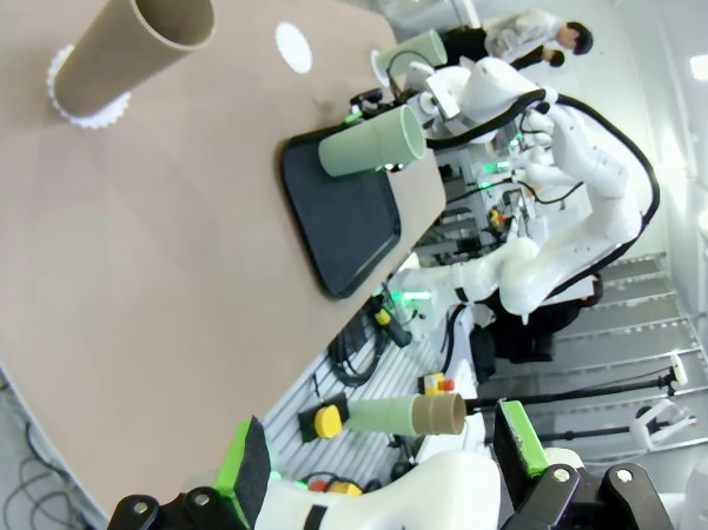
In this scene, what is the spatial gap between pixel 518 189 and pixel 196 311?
2841 millimetres

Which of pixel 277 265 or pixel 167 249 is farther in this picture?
pixel 277 265

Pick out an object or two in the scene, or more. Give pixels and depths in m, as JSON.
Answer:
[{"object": "bare white coaster", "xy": [292, 42], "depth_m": 0.671}]

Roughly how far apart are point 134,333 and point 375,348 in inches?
29.17

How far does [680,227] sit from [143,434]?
17.146 feet

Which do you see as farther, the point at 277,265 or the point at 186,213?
the point at 277,265

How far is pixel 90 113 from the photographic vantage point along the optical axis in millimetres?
328

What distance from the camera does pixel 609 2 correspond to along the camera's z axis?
3991 mm

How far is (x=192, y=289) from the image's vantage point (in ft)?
1.437

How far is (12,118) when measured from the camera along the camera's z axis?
0.271 m

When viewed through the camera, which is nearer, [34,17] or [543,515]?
[543,515]

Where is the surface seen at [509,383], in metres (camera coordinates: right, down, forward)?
(1.629, 1.243, 4.192)

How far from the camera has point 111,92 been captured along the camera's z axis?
299mm

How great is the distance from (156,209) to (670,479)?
366.0 centimetres

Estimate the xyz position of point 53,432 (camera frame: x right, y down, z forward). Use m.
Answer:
(-0.250, 0.139, 0.275)

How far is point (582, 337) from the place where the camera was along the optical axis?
169.10 inches

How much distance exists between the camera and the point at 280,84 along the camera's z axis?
2.055 ft

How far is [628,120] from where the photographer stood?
14.296 ft
